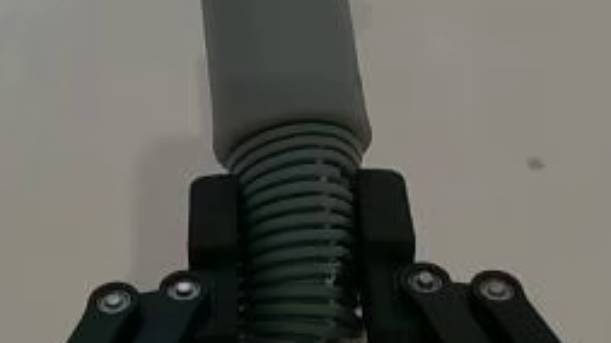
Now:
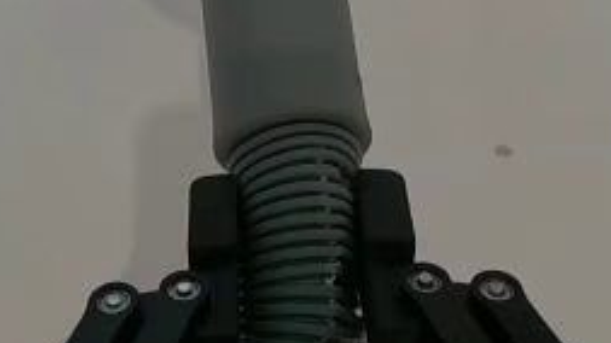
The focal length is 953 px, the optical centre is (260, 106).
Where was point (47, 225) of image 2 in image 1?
[114, 218]
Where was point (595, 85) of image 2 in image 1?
out of view
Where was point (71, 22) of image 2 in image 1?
[136, 32]
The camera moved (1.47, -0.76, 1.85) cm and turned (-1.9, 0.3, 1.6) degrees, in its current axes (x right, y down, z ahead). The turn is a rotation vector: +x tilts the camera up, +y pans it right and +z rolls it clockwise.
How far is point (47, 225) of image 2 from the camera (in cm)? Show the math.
Match in image 1: (114, 218)
Lens distortion: small
Corrected for the turn = (114, 218) rotated by (1.9, -0.3, -1.6) degrees = (112, 190)
Parallax in x = 112 - 47 = 65 px
Pixels from centre = 112 - 260 = -148 px
Depth = (focal length * move right - pixels from centre * move ahead) / parallax = (953 * 1.47 - (-148) * 1.85) / 65 = (1400.91 - (-273.8)) / 65 = 1674.71 / 65 = 25.8 cm
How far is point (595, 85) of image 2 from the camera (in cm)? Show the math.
Match in image 1: out of view, so can't triangulate
Depth by eye ~ 34.0 cm
